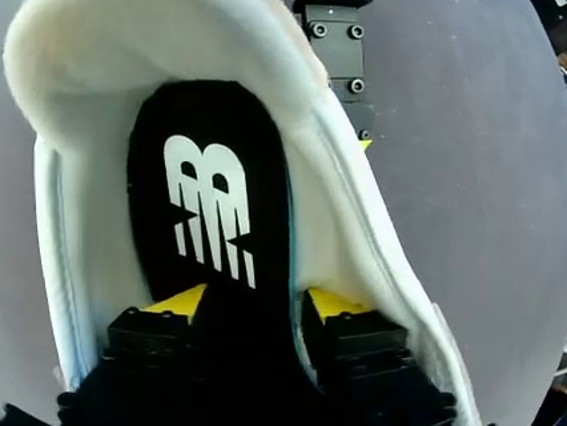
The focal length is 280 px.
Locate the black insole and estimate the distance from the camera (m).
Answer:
[214,188], 0.095 m

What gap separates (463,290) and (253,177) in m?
0.164

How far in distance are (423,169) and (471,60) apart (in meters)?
0.106

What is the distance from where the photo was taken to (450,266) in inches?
6.16

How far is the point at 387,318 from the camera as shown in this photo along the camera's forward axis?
0.242ft

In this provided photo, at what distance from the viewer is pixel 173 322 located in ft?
0.245

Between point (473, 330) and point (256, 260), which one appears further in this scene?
point (473, 330)

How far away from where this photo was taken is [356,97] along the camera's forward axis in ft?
0.298

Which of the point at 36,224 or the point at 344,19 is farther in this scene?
the point at 36,224

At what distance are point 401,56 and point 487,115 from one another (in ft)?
0.269

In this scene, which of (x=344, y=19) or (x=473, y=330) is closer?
(x=344, y=19)

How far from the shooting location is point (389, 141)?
146 millimetres

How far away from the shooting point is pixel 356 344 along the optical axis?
0.069 m

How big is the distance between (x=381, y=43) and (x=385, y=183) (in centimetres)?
8.7

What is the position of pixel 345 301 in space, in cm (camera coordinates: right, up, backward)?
(2.0, -2.9, -8.8)

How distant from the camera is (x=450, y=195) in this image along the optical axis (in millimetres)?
154

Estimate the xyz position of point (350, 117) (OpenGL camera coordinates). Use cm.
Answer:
(2.3, 3.2, -9.0)

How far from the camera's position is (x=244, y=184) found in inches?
3.70
